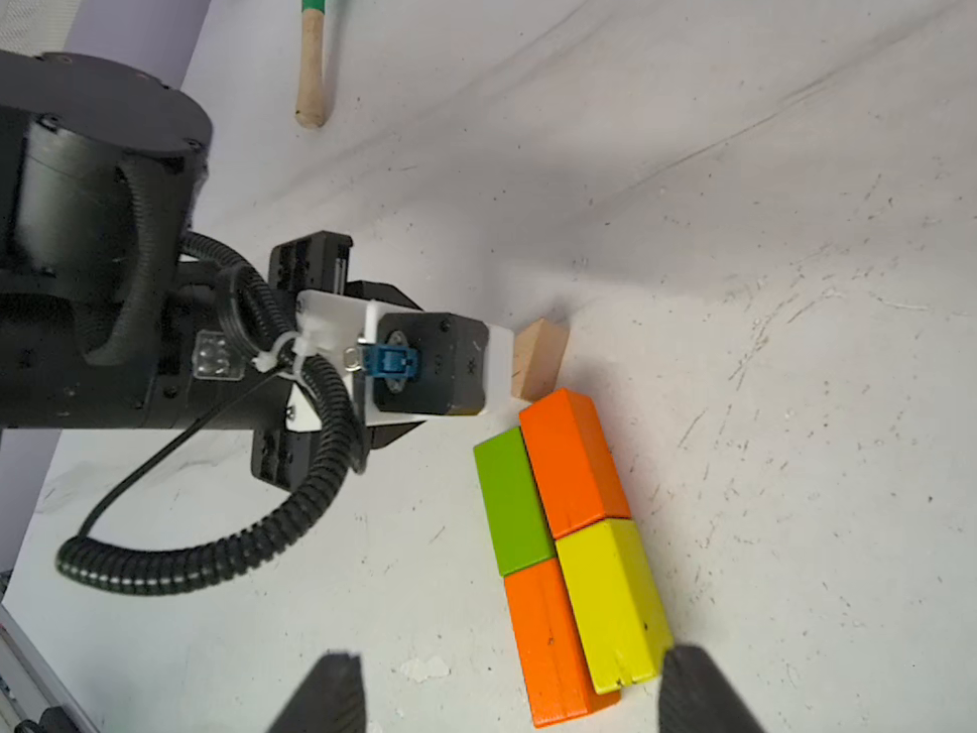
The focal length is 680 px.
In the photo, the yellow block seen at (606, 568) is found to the right of the gripper.
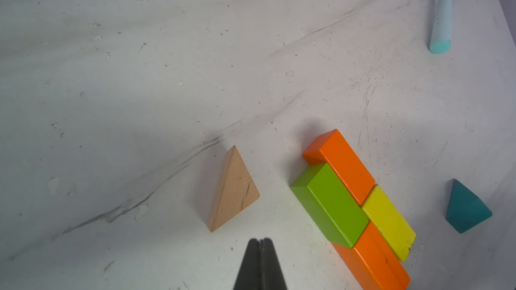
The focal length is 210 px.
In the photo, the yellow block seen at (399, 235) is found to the right of the gripper.
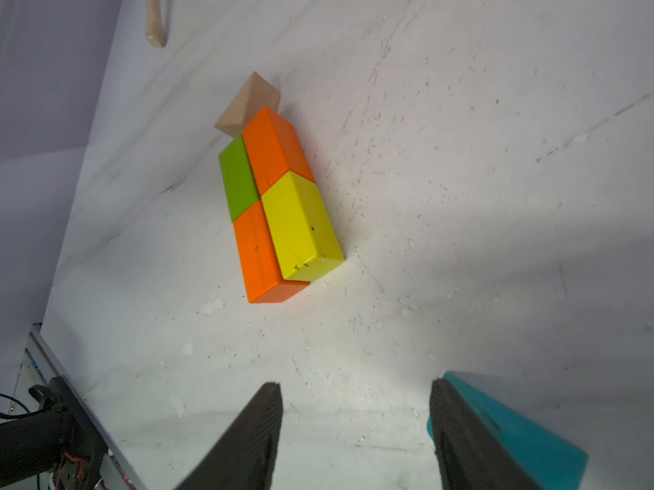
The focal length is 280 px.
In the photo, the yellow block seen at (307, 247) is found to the left of the gripper.
